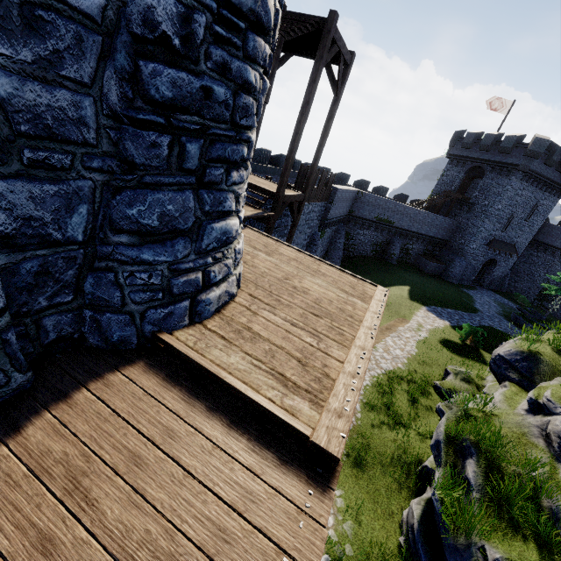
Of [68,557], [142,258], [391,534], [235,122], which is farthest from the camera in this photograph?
[391,534]

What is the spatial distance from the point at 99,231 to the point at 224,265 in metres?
1.65

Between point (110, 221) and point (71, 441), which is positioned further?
point (110, 221)

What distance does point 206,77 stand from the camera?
268 centimetres

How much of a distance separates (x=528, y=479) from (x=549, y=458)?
1.41 meters

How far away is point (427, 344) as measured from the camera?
1762 centimetres

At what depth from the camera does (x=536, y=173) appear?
30.8m

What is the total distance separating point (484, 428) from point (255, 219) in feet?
31.6

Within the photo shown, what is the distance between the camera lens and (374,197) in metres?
30.0

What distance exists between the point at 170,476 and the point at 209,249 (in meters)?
2.46

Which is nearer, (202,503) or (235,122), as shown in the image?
(202,503)

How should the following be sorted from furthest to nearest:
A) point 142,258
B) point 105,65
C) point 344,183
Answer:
point 344,183 > point 142,258 > point 105,65

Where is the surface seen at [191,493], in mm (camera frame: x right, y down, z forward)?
(-666, 1598, 2100)

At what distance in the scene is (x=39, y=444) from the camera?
6.82 feet

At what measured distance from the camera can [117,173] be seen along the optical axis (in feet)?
8.37

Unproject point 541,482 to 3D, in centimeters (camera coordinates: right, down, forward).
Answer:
(539, 418, 580)

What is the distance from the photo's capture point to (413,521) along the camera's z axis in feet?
23.0

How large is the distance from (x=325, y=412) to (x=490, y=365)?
35.6ft

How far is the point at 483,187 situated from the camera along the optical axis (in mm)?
33781

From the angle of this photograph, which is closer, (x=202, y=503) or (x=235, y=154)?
(x=202, y=503)

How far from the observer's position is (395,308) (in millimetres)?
23062

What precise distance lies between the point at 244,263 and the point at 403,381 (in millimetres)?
11323

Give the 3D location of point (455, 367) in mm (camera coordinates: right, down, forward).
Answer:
(9454, 4715, 15164)
